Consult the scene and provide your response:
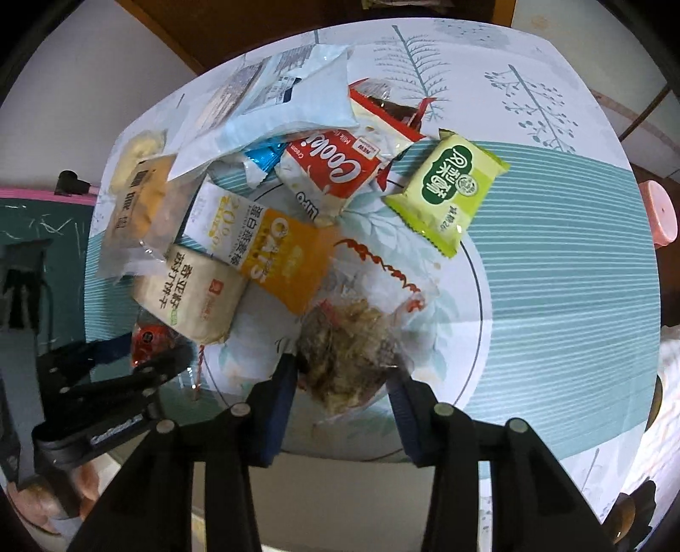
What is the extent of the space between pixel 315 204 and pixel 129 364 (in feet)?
0.839

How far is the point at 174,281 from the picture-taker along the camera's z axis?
170 millimetres

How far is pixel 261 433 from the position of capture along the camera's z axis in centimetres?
6.9

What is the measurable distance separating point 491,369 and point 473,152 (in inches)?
5.12

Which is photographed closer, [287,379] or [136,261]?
[287,379]

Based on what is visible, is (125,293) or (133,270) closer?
(133,270)

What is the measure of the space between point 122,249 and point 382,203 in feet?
0.692

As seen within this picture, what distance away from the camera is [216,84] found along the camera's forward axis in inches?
8.09

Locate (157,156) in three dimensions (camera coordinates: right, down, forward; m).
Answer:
(-0.203, -0.151, 0.205)

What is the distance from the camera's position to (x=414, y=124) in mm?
126

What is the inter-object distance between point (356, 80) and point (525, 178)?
154 mm

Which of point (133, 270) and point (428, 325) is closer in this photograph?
point (428, 325)

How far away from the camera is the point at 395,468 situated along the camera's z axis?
0.138 metres

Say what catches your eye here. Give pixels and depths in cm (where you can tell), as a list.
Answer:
- green packet (451, 187): 12.8 cm
- red-and-white cookie packet (332, 174): 13.4 cm
- large white bag (281, 98): 12.0 cm
- pink stool (659, 212)

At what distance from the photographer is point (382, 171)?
0.485 ft

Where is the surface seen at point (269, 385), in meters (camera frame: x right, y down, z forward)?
(-0.028, 0.036, 0.094)

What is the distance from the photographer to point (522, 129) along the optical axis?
131 mm

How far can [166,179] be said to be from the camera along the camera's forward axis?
0.492 feet
